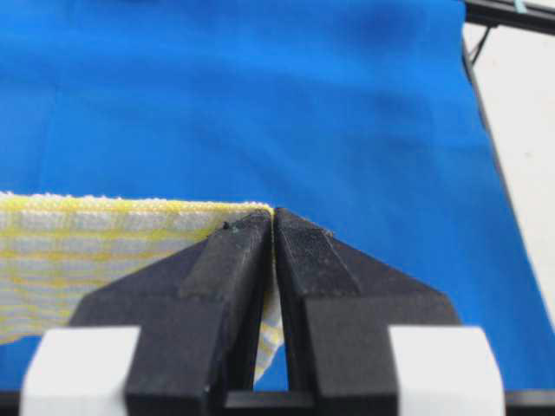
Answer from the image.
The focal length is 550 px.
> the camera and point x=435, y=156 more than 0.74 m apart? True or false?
False.
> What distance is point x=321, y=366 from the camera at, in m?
Around 0.075 m.
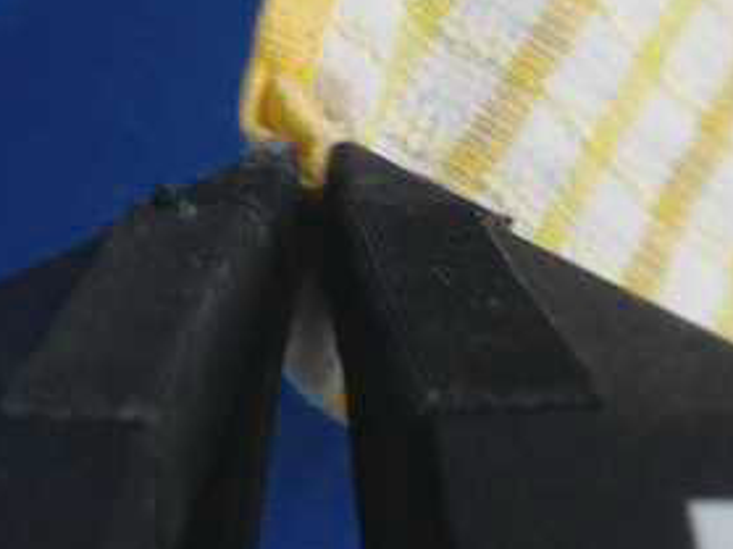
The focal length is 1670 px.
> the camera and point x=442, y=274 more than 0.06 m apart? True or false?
True.
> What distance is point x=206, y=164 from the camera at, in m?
Around 0.220 m.
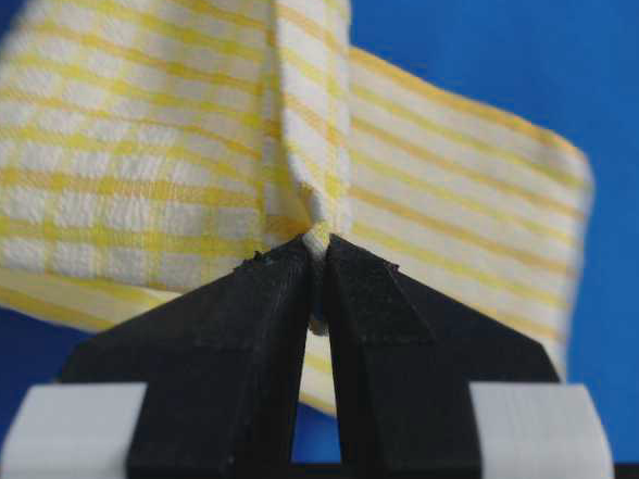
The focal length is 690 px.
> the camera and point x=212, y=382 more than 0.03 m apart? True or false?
True.
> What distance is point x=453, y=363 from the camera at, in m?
Around 0.084 m.
